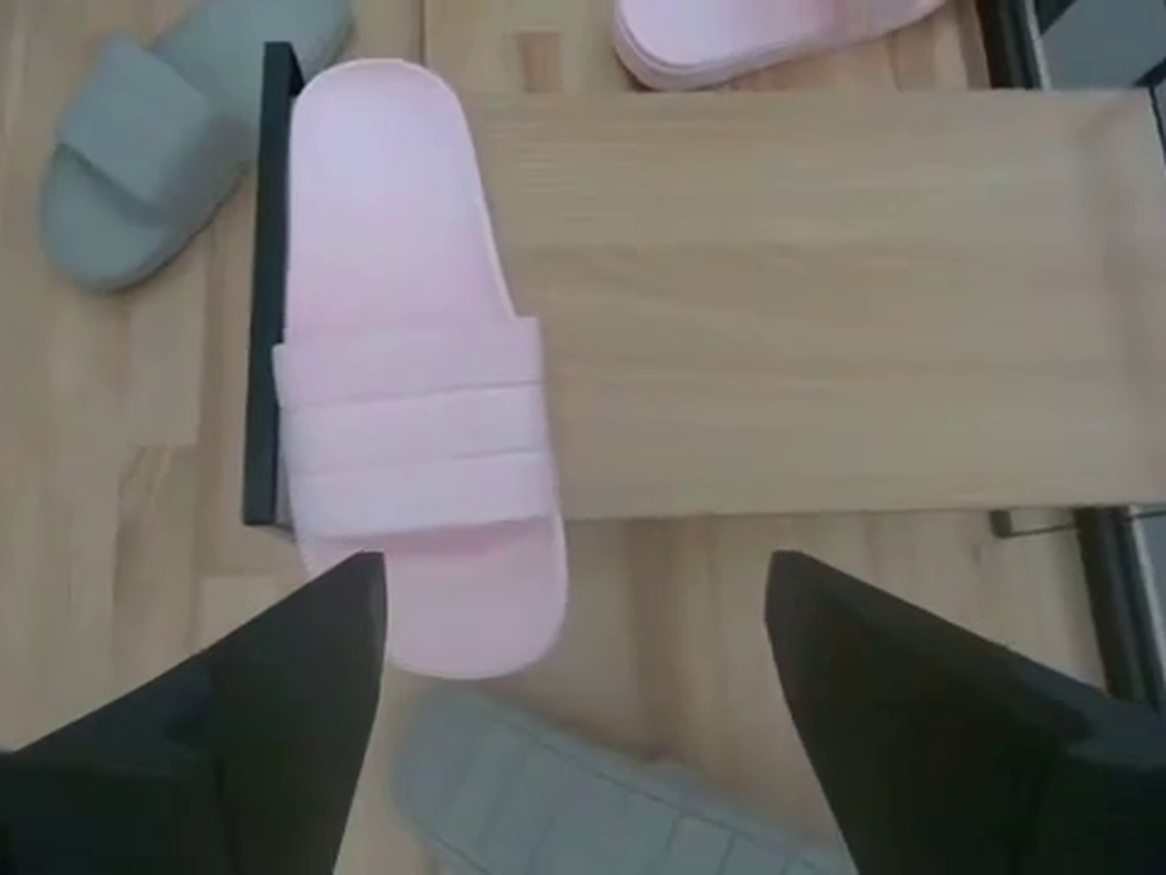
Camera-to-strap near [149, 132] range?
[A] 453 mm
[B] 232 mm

[A]

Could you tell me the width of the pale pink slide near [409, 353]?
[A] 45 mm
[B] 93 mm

[B]

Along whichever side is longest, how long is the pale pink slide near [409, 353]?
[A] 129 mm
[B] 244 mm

[B]

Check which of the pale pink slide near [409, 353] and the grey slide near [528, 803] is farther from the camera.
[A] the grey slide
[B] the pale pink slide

[A]

